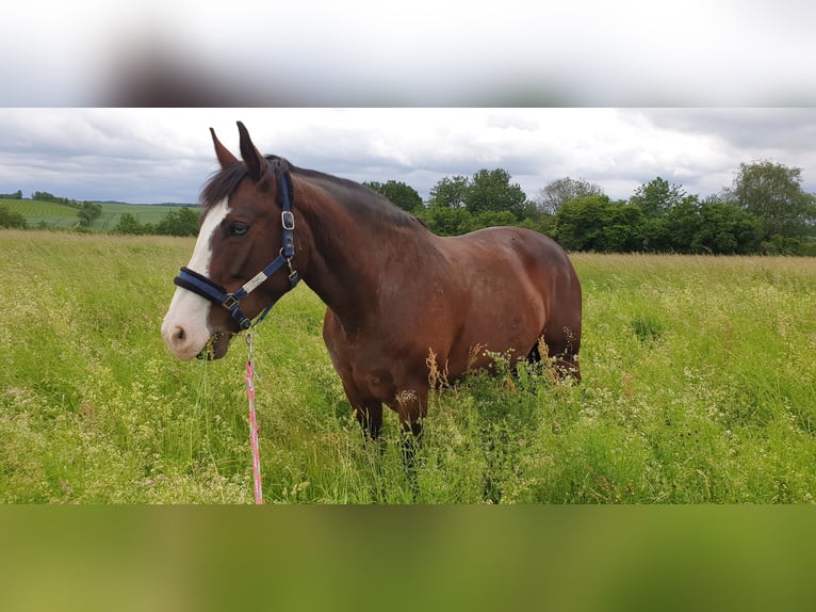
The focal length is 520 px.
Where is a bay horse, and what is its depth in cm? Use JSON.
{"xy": [370, 285], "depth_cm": 197.8}
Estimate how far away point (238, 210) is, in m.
1.610
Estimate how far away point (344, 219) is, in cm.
192.2
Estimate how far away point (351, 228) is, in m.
1.938
